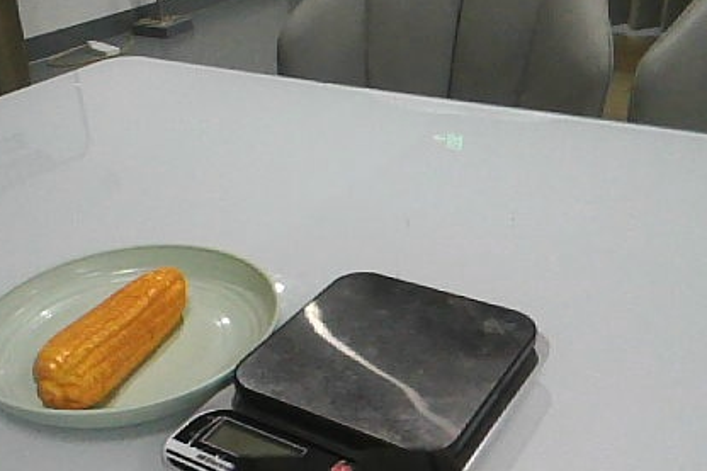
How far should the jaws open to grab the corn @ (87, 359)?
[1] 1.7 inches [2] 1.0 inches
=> 1
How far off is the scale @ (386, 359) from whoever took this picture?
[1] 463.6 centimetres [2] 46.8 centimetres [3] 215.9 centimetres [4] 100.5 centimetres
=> 2
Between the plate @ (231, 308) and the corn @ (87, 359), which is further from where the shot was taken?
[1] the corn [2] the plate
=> 2
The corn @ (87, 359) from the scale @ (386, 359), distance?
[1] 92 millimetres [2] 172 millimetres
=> 2
